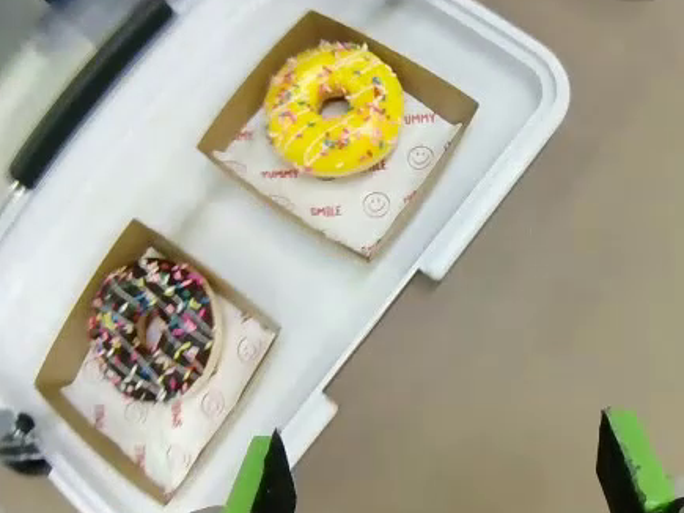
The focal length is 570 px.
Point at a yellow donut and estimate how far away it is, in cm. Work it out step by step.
Pixel: (330, 147)
Opposite edges: (264, 110), (403, 110)
Size in pixels = 403 - 264 = 139 px
Real size ≈ 9.1 cm
Depth = focal length · real size / size in pixels = 570 · 9.1 / 139 = 37.3 cm
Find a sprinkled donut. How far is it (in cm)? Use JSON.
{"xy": [151, 296], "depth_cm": 32.5}
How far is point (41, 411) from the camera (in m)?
0.331
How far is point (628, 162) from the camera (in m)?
0.391
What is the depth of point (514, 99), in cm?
38.2
